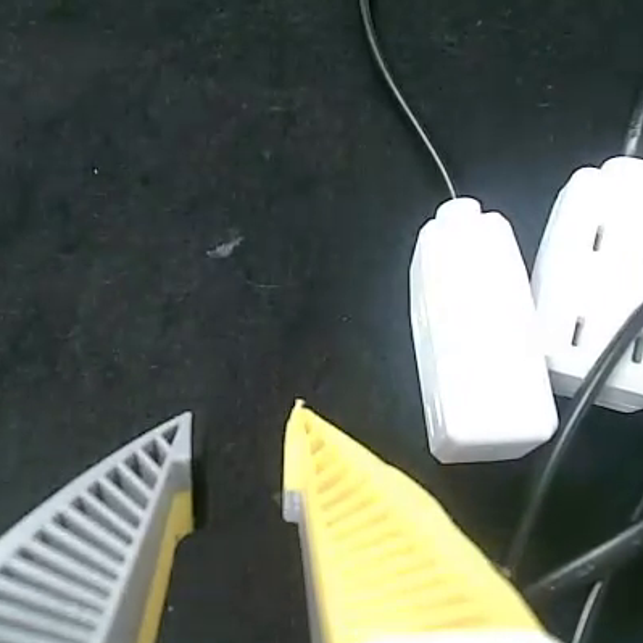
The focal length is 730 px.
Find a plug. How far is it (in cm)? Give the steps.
Location: (489, 405)
Edges: (458, 198), (497, 460)
Apparent size = sqrt((497 - 458)^2 + (460 - 198)^2) = 265 px
Real size: about 5.3 cm
Distance = focal length * real size / apparent size = 730 * 5.3 / 265 = 14.6 cm
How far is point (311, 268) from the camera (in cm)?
17.3
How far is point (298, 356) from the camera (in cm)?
16.8
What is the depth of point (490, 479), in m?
0.16
